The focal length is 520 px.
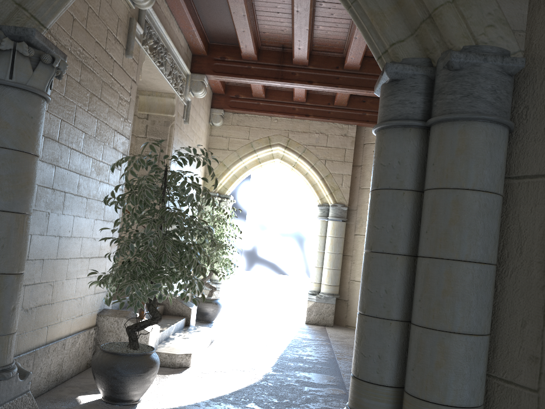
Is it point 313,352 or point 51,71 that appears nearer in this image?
point 51,71

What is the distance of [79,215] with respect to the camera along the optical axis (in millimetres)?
3451

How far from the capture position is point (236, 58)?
20.0ft

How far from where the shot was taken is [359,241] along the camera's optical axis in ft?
24.7

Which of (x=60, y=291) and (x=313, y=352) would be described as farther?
(x=313, y=352)

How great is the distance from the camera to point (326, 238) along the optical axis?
763cm

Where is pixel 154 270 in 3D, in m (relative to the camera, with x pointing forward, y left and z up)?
(3.10, 0.70, -0.39)

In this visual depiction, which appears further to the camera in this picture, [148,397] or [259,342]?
[259,342]

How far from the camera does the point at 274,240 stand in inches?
369

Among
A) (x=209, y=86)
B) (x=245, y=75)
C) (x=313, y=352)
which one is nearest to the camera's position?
(x=313, y=352)

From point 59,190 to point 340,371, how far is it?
9.33ft

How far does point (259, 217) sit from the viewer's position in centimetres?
944

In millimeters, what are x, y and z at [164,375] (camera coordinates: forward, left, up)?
(3836, 807, -1271)

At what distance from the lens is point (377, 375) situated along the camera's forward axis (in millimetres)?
1807

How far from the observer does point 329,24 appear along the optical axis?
5344 millimetres

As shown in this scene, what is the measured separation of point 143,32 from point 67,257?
6.38 ft

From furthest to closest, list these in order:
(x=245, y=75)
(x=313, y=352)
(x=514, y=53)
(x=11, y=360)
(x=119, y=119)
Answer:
(x=245, y=75), (x=313, y=352), (x=119, y=119), (x=11, y=360), (x=514, y=53)

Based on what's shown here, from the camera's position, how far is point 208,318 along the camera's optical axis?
6477mm

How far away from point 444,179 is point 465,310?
0.43 meters

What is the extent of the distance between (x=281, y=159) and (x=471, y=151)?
613 centimetres

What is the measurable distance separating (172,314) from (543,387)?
172 inches

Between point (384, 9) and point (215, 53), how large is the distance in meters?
4.43

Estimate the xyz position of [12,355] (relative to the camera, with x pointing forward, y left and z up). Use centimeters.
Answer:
(201, 101, -58)
